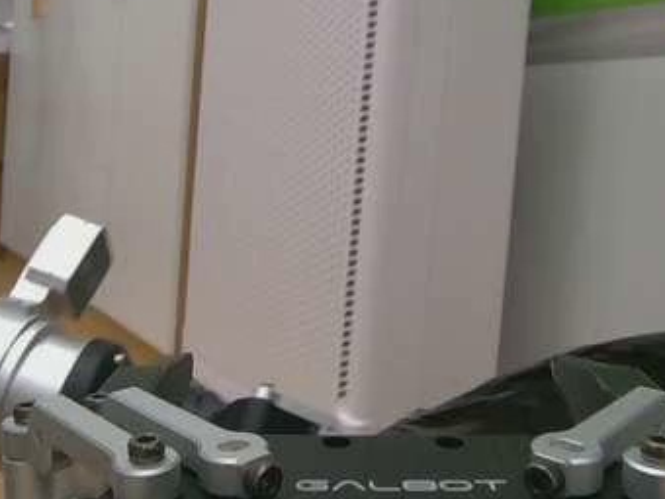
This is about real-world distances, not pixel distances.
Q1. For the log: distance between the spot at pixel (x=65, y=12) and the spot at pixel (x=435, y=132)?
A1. roughly 1.47 meters

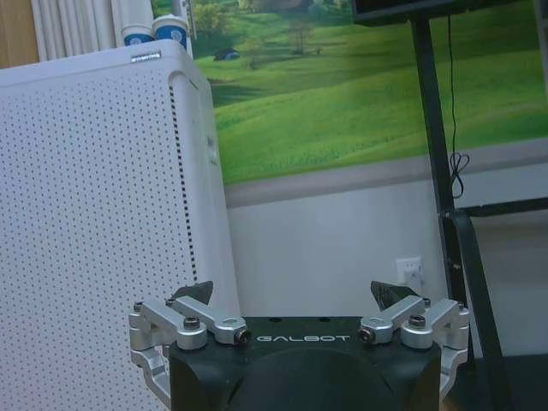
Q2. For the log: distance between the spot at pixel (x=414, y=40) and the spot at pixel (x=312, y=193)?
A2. roughly 0.57 meters

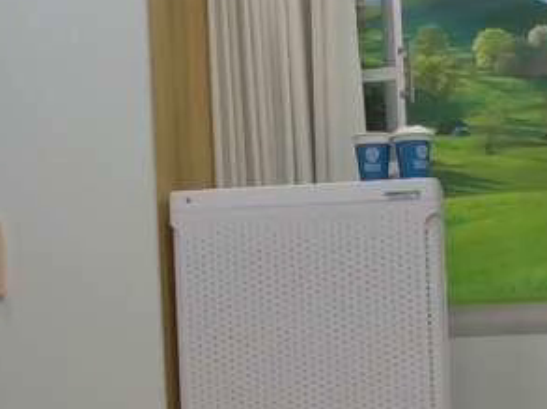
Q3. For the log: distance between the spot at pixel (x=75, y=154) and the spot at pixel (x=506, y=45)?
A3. roughly 1.08 meters

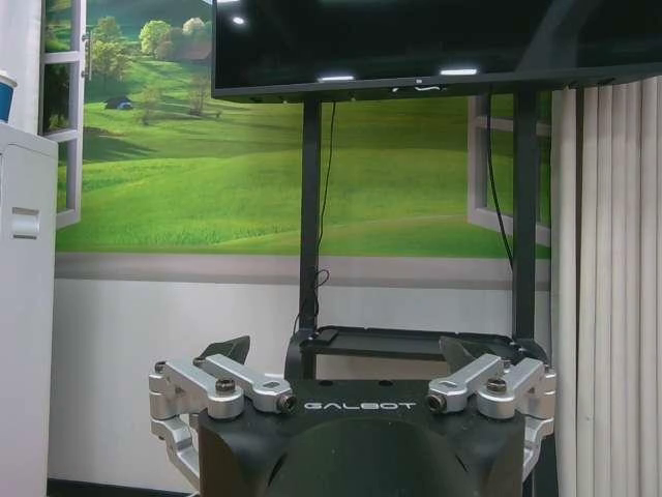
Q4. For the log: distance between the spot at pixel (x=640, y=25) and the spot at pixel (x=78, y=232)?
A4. roughly 1.52 meters

